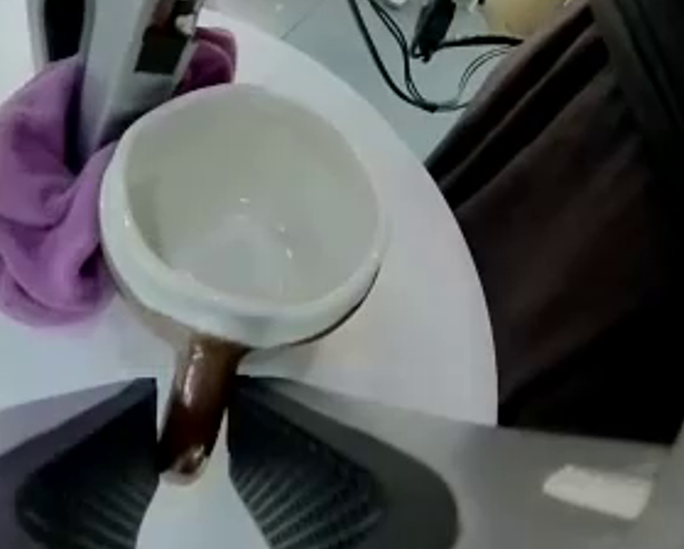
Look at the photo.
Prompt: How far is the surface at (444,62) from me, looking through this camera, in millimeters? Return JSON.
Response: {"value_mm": 1821}

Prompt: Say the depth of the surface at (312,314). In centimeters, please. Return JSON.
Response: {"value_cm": 10.9}

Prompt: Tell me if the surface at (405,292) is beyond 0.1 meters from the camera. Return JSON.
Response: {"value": true}

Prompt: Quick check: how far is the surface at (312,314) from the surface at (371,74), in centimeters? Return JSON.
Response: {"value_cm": 167.9}

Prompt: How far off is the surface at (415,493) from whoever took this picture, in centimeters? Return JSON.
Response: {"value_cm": 6.9}

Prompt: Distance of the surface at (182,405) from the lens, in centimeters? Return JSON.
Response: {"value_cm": 9.8}

